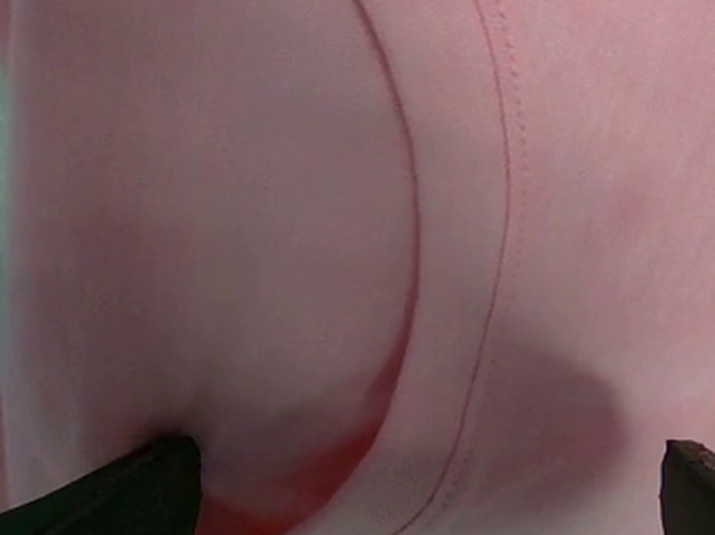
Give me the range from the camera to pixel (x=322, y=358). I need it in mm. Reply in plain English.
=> Relative to the camera, pixel (x=322, y=358) sits at a depth of 141 millimeters.
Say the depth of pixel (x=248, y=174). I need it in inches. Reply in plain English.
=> The distance from the camera to pixel (x=248, y=174) is 5.0 inches.
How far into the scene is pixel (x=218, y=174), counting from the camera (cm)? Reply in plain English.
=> The distance from the camera to pixel (x=218, y=174) is 12.5 centimeters.
